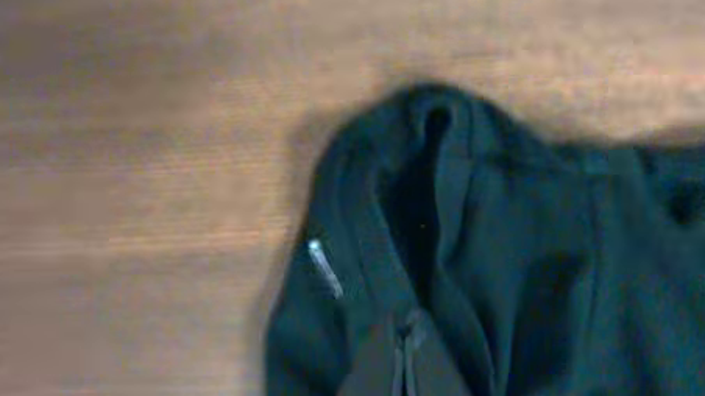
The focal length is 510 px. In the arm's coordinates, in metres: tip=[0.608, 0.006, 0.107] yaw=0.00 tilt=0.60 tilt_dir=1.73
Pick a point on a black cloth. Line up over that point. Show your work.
Black cloth: pixel (542, 289)
Where the gripper would land: (434, 281)
Offset right in the image ≈ 0.039 m
Offset up in the image ≈ -0.003 m
Image right, in the arm's axes = (cos(yaw), sin(yaw)) = (cos(0.00), sin(0.00)) = (1.000, 0.000)
Image up, in the arm's axes = (-sin(yaw), cos(yaw)) = (0.000, 1.000)
Move = offset right × image right + offset up × image up = 0.039 × (1.000, 0.000) + (-0.003) × (0.000, 1.000) = (0.039, -0.003) m
New position = tip + move = (0.608, 0.006) + (0.039, -0.003) = (0.647, 0.003) m
Length of the move = √(0.039² + (-0.003)²) = 0.039 m
Lined up to begin with (within 0.02 m)? 0.039 ≥ 0.02, so no
